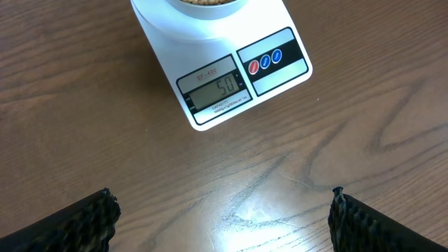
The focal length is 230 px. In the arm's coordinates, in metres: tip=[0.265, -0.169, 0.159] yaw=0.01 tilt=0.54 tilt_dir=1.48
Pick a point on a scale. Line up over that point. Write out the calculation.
Scale: pixel (234, 59)
Going straight down, the gripper lands at: (215, 167)
Offset right in the image ≈ 0.018 m
Offset up in the image ≈ 0.119 m
Image right, in the arm's axes = (cos(yaw), sin(yaw)) = (cos(0.01), sin(0.01)) = (1.000, 0.010)
Image up, in the arm's axes = (-sin(yaw), cos(yaw)) = (-0.010, 1.000)
Move = offset right × image right + offset up × image up = 0.018 × (1.000, 0.010) + 0.119 × (-0.010, 1.000) = (0.017, 0.119) m
Goal = tip + move = (0.265, -0.169) + (0.017, 0.119) = (0.282, -0.050) m
Length of the move = √(0.017² + 0.119²) = 0.120 m
Lined up to begin with (within 0.02 m)? 0.120 ≥ 0.02, so no
